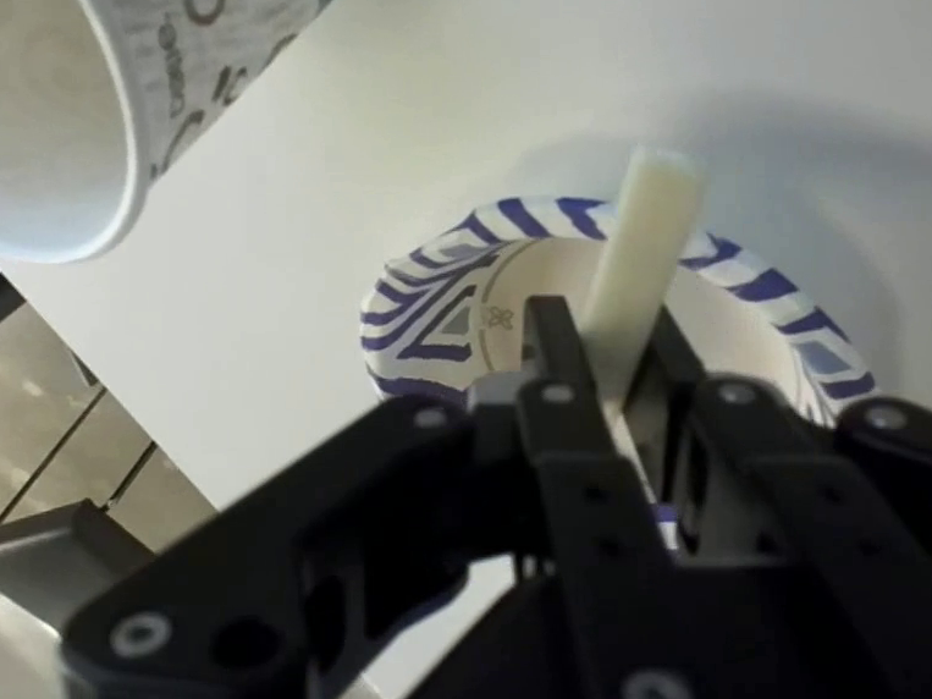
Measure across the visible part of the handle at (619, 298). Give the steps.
Real size ~ 1.2 cm
Opposite edges: (589, 291), (661, 309)
Apparent size = sqrt((661 - 589)**2 + (309 - 291)**2) = 74 px
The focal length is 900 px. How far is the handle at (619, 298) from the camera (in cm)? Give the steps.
Depth = focal length * real size / apparent size = 900 * 1.2 / 74 = 14.6 cm
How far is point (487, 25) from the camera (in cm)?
23.5
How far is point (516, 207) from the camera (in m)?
0.223
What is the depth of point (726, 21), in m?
0.208
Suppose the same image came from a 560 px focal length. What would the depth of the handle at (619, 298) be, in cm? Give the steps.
Depth = focal length * real size / apparent size = 560 * 1.2 / 74 = 9.1 cm
